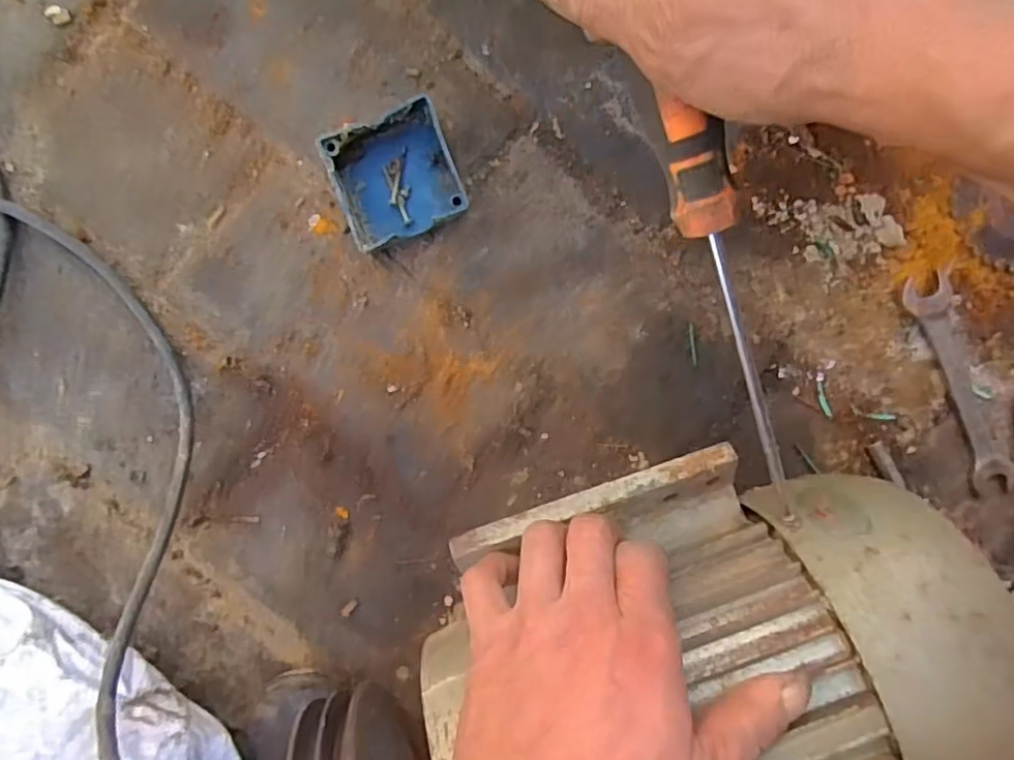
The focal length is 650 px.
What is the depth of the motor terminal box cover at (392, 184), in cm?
41.3
